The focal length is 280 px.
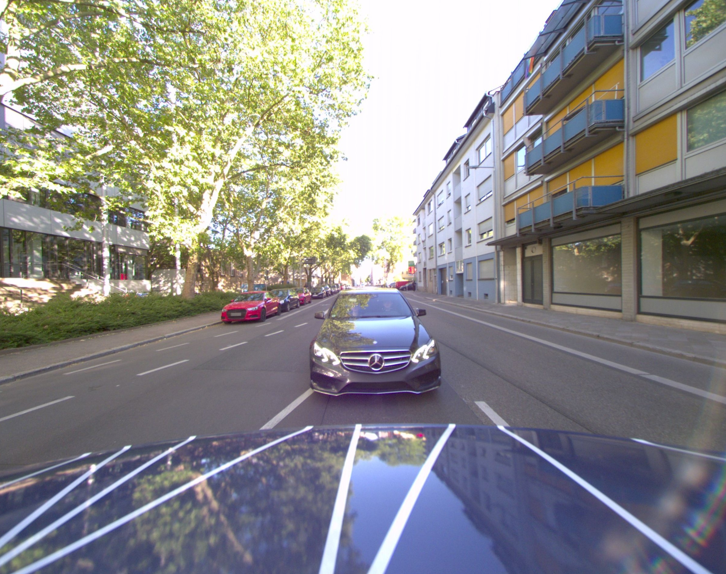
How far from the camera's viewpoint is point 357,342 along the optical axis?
12.9 ft

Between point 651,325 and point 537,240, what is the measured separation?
249 inches

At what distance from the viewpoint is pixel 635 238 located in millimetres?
8911

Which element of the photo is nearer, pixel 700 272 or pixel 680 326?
pixel 680 326

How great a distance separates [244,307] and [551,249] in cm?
1416

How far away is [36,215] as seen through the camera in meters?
18.0

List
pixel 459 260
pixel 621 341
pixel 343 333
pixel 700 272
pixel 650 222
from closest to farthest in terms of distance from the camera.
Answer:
1. pixel 343 333
2. pixel 621 341
3. pixel 650 222
4. pixel 700 272
5. pixel 459 260

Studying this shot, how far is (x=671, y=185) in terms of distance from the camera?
26.0ft

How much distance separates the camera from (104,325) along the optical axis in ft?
30.5

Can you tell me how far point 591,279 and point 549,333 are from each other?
19.3ft

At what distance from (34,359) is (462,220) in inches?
1002

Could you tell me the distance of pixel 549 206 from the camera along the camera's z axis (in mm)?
10761

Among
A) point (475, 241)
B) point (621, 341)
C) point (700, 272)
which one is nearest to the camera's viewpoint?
point (621, 341)

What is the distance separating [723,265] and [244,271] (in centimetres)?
5898

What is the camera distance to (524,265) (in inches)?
593

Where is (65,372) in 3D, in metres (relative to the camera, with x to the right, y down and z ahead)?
(-6.62, 1.89, 6.06)

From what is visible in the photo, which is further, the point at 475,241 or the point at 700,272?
the point at 475,241

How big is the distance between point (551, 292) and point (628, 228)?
14.6 ft

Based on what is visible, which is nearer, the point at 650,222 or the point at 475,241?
the point at 650,222

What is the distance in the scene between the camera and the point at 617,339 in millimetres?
7550

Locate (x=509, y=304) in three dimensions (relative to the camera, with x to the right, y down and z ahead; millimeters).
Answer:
(8951, 1036, 17005)

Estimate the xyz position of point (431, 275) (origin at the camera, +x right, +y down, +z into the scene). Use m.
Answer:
(8.84, -1.50, 35.63)

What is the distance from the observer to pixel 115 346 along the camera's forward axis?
8141 millimetres
